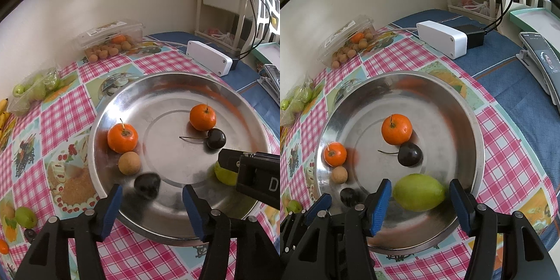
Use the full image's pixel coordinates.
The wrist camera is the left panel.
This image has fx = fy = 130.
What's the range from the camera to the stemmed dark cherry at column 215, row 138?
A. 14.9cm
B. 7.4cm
A

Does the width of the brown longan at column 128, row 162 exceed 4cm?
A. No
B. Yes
A

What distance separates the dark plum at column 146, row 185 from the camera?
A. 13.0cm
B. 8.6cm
A

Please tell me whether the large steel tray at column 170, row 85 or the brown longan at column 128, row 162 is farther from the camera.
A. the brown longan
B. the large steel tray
B

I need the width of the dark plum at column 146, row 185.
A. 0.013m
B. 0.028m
B

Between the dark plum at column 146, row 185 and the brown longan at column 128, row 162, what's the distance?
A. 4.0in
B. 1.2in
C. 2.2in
B

